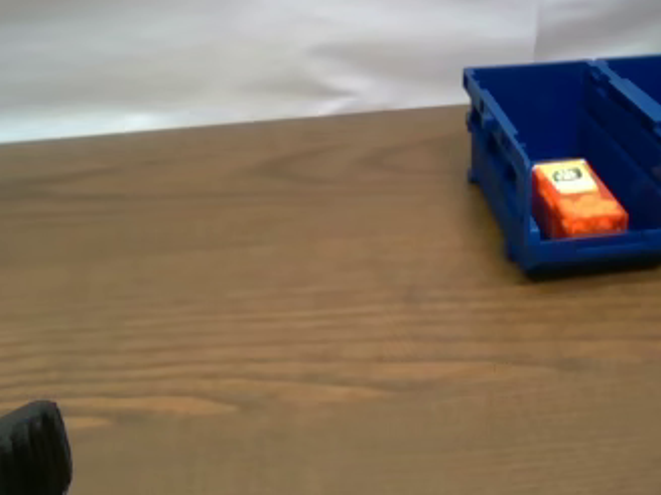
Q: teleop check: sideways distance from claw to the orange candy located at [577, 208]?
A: right by 10.4 cm
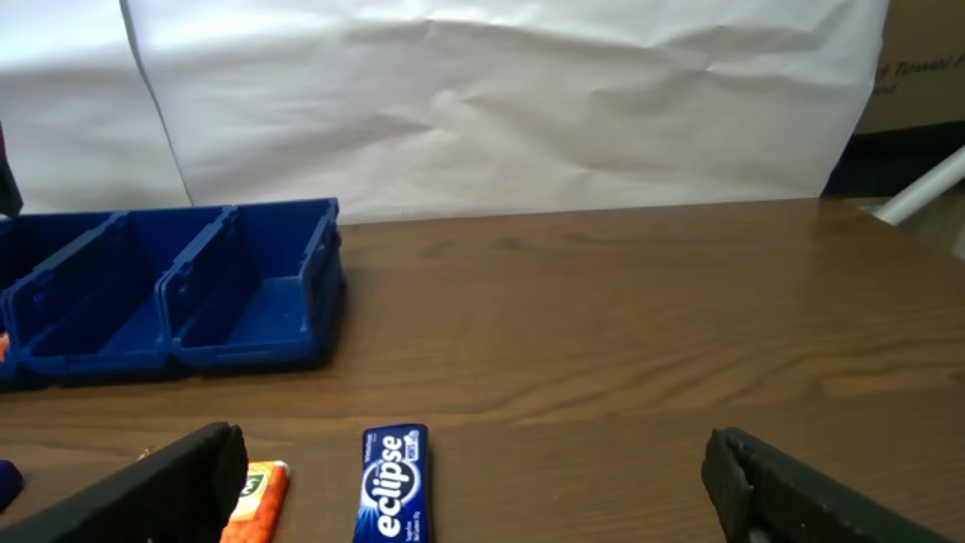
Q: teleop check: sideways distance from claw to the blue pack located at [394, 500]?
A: left by 4.6 cm
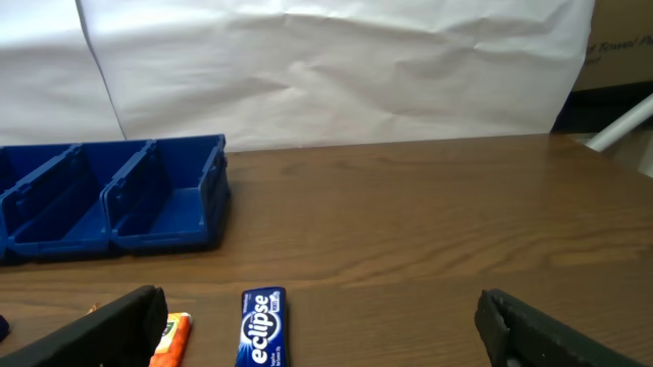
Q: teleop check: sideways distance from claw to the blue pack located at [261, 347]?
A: left by 4.8 cm
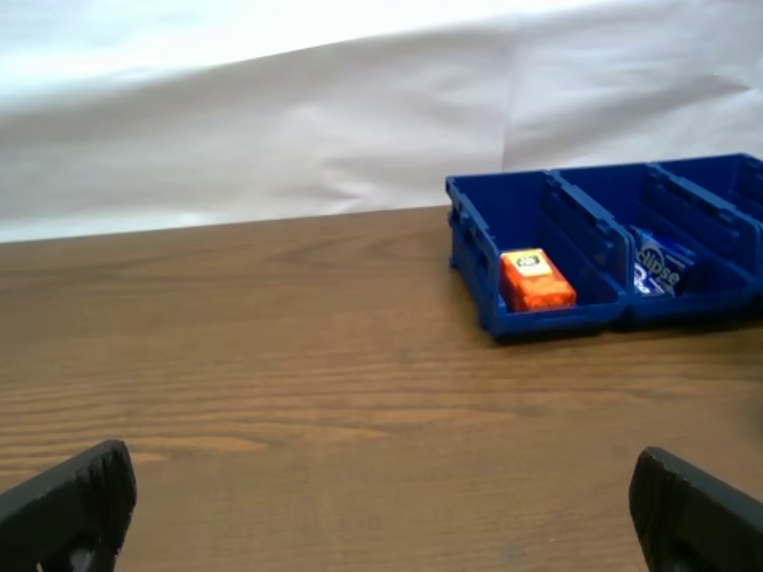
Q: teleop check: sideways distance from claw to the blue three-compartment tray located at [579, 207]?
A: right by 14.4 cm
